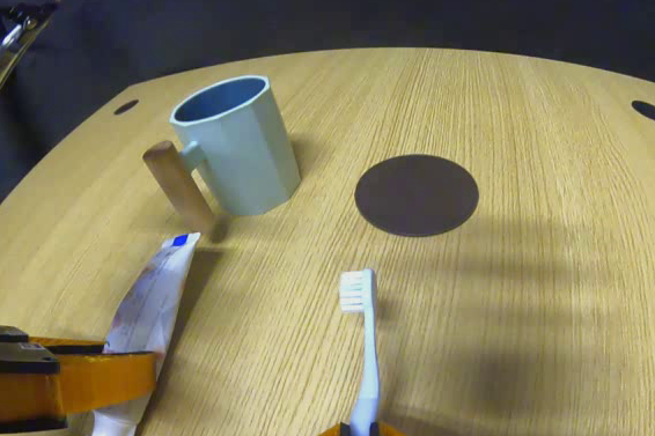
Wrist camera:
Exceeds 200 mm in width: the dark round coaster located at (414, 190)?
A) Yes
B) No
B

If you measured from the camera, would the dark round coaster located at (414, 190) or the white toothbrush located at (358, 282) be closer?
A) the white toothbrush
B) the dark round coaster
A

